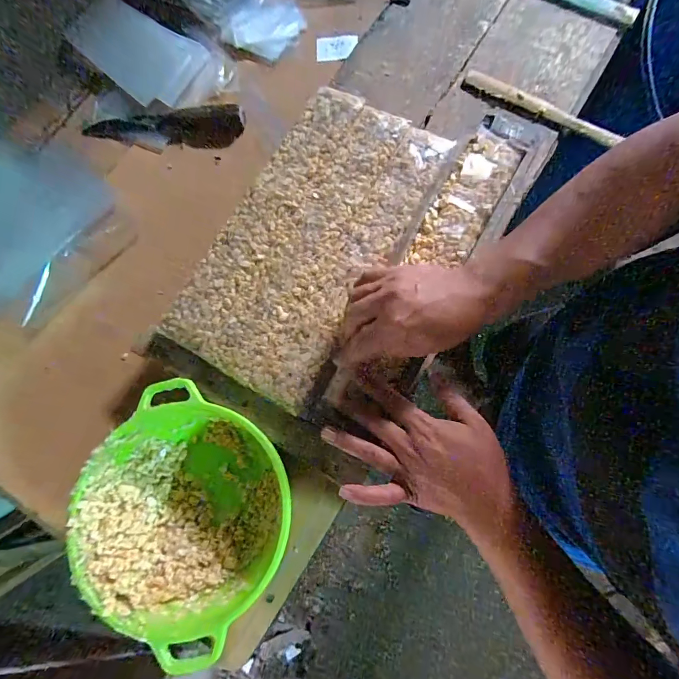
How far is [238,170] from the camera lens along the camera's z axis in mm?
559

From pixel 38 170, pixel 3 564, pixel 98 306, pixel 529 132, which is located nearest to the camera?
pixel 529 132

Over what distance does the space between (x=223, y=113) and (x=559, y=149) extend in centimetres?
46.6

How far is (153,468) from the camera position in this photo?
1.464 ft

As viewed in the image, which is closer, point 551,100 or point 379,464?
point 379,464

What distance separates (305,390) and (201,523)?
0.205 meters

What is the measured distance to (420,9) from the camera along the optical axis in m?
0.561

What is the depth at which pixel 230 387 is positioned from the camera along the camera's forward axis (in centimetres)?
42.5

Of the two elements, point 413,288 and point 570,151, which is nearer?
point 413,288

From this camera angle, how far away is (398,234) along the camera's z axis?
43.9 centimetres

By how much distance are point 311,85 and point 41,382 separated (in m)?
0.577

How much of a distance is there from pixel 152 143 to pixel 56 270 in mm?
234

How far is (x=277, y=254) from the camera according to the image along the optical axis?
0.439m

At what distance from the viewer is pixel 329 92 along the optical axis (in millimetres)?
488

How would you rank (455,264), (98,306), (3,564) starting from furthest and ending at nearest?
(3,564) > (98,306) > (455,264)

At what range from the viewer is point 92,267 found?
0.541 metres

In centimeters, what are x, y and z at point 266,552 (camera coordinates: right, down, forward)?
(-8.0, 23.4, 42.5)

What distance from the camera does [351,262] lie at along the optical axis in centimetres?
43.3

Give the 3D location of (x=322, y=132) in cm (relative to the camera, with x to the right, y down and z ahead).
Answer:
(-2.1, -25.4, 47.6)

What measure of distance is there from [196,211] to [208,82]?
8.49 inches

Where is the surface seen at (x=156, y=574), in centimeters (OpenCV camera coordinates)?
(-18.6, 23.9, 39.4)

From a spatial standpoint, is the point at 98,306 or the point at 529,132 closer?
the point at 529,132

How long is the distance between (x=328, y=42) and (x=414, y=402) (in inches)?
23.37
